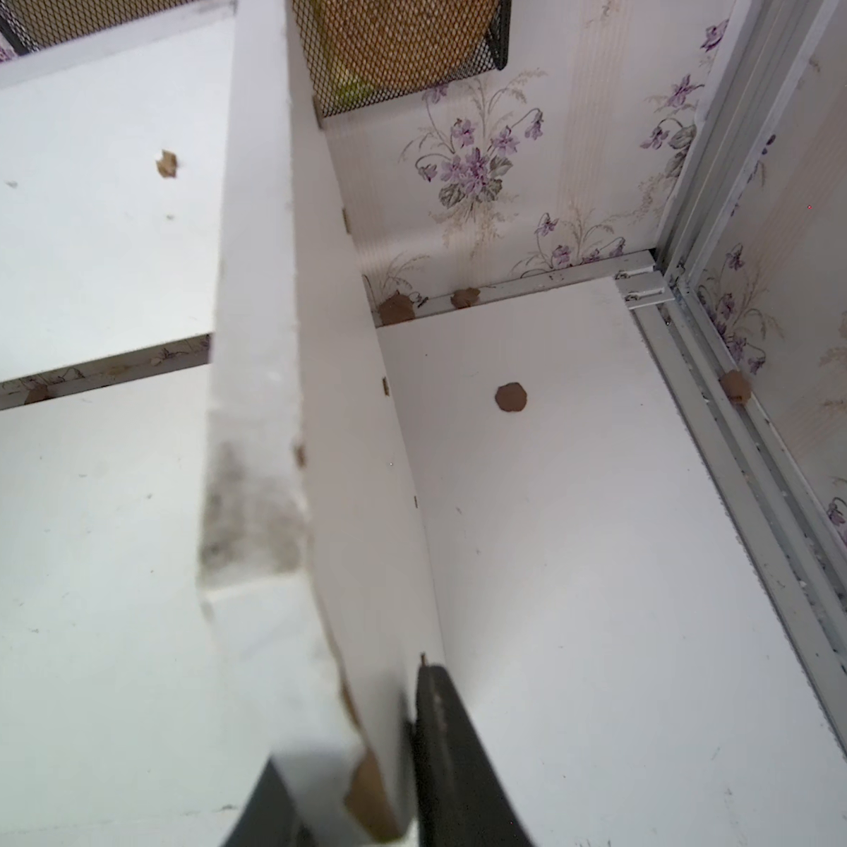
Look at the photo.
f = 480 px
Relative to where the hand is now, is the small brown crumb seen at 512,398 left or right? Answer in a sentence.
The small brown crumb seen at 512,398 lies to the gripper's right.
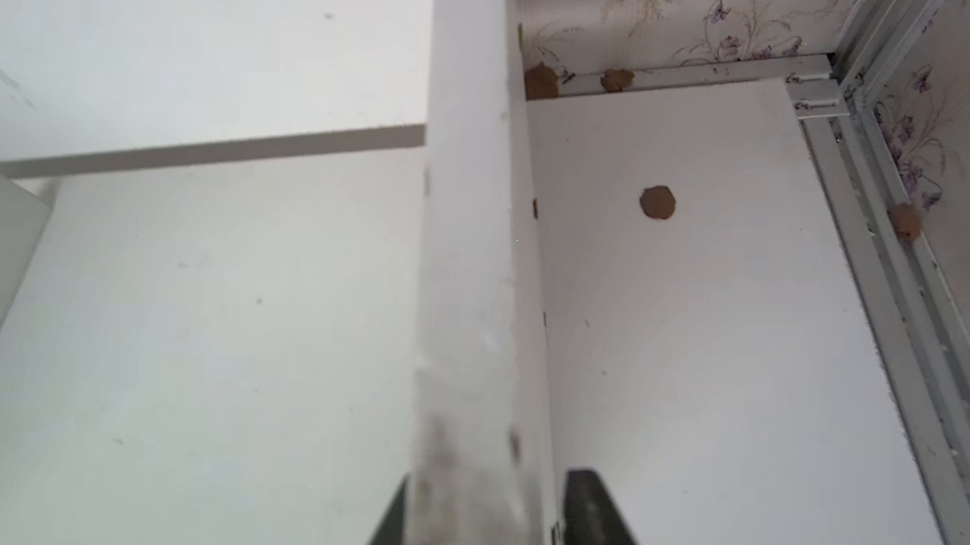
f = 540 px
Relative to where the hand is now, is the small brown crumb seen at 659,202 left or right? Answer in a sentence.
The small brown crumb seen at 659,202 lies to the gripper's right.
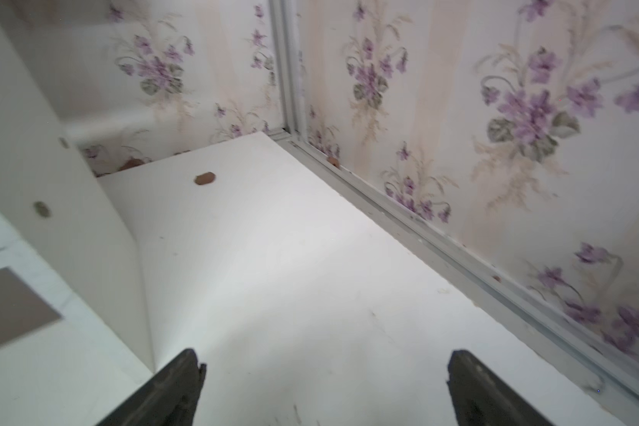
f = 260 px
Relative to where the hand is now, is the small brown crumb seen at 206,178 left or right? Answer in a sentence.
The small brown crumb seen at 206,178 lies to the gripper's left.
